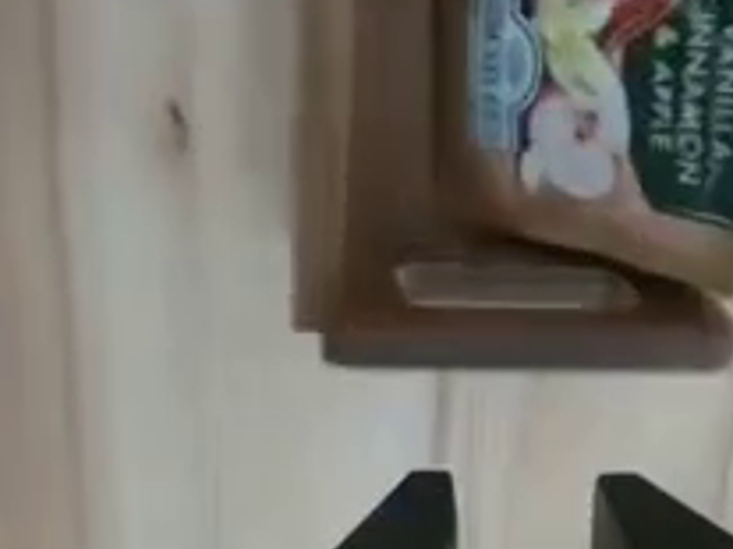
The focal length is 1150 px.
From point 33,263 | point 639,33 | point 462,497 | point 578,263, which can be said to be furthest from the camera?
point 462,497

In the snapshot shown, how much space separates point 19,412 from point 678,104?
0.15 metres

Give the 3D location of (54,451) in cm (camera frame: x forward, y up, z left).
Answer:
(25.3, -3.9, 6.8)

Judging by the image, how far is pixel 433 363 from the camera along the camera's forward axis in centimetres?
18.3

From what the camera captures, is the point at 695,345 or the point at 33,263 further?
the point at 33,263

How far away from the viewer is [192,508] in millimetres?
260

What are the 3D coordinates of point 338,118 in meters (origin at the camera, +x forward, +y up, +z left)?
(0.185, 0.025, 0.004)

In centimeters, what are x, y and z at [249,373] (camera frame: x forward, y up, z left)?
(25.1, -2.2, 2.5)

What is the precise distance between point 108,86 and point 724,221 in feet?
0.40

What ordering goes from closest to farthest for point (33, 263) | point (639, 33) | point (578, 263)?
point (639, 33) < point (578, 263) < point (33, 263)

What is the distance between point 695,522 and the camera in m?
0.09

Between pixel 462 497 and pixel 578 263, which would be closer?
pixel 578 263

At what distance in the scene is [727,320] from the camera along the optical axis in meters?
0.19

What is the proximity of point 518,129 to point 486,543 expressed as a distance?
0.360 feet

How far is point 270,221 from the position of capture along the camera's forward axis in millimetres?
241

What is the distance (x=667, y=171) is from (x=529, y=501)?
110 mm

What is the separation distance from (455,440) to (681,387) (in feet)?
0.17

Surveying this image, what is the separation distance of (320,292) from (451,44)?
6.0 centimetres

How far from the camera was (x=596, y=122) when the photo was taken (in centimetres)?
18.9

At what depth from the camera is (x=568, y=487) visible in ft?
0.88

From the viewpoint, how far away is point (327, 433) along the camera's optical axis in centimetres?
25.7

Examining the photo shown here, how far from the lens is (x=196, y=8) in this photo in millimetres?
226
